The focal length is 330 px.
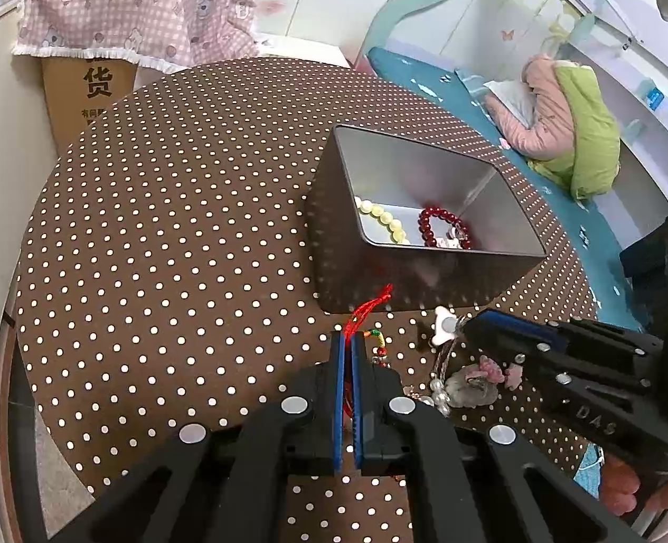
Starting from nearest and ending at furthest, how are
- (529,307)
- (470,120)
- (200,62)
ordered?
(529,307) → (200,62) → (470,120)

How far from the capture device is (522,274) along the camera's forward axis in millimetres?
198

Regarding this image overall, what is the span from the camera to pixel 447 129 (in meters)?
0.389

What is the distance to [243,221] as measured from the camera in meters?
0.207

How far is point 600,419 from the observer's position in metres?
0.082

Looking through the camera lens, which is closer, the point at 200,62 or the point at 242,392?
the point at 242,392

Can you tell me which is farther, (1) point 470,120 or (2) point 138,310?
(1) point 470,120

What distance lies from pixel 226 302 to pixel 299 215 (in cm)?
8.4

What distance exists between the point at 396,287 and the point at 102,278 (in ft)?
0.564

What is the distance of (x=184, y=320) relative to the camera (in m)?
0.161

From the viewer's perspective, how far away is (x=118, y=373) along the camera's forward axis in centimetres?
13.3

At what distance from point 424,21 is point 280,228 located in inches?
63.66

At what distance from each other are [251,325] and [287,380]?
0.036 metres

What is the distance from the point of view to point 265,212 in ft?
0.713

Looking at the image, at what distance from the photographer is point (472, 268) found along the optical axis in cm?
17.4

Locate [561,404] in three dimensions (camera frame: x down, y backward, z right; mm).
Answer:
(56, -100, 92)

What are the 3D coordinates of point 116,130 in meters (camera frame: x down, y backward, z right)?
(-0.118, -0.214, -0.189)

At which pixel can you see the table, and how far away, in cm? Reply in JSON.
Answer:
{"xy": [161, 237], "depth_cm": 18.1}
